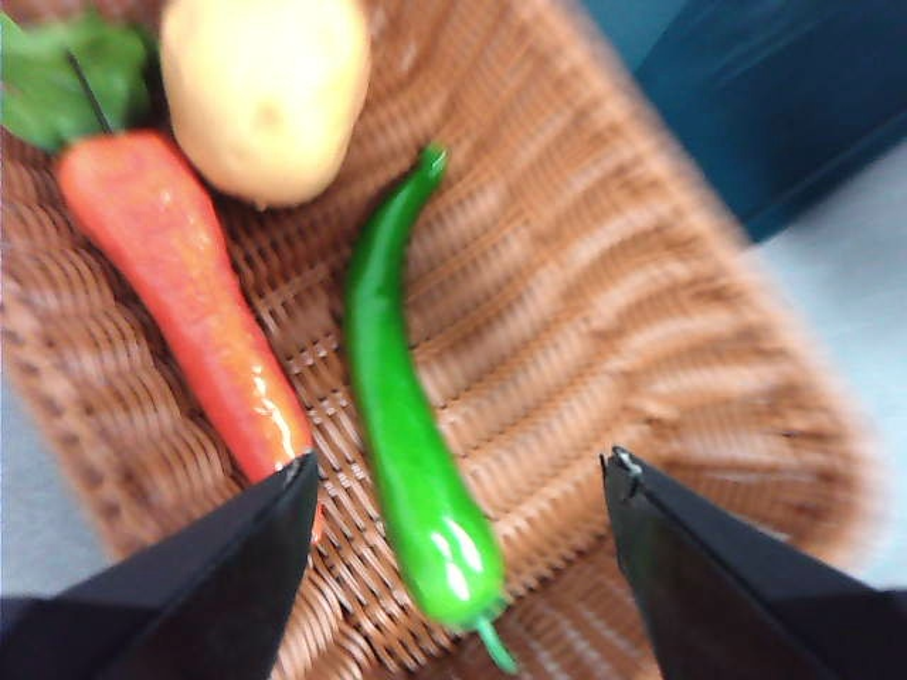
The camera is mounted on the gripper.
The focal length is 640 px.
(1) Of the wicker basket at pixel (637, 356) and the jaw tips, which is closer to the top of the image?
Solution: the wicker basket at pixel (637, 356)
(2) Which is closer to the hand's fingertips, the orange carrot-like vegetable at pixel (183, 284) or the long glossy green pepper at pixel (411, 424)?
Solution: the long glossy green pepper
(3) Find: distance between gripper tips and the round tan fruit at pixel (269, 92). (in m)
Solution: about 0.129 meters
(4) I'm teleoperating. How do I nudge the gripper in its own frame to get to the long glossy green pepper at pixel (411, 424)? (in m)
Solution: 0.017 meters to the left, then 0.024 meters down, then 0.066 meters forward
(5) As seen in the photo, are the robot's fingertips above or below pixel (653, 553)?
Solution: above
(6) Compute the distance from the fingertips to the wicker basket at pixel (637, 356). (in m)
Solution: about 0.134 meters
